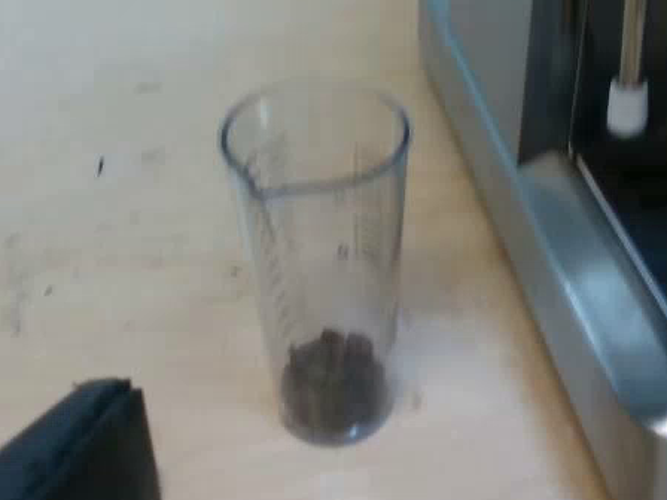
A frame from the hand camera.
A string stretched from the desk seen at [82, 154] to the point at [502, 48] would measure 21 cm.
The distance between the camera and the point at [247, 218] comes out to 24 cm.
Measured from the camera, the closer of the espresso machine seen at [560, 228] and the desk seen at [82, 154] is the espresso machine.
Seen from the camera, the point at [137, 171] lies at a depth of 43 cm.
